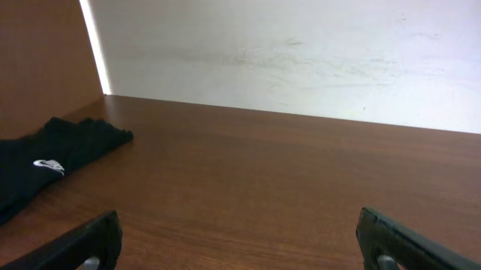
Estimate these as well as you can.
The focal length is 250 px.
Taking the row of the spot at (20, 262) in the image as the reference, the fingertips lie above it.
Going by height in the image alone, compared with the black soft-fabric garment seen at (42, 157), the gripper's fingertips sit lower.
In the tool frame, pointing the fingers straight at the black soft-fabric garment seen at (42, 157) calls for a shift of 31.3 cm left and 12.6 cm down.
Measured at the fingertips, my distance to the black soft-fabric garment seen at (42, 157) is 42.2 cm.
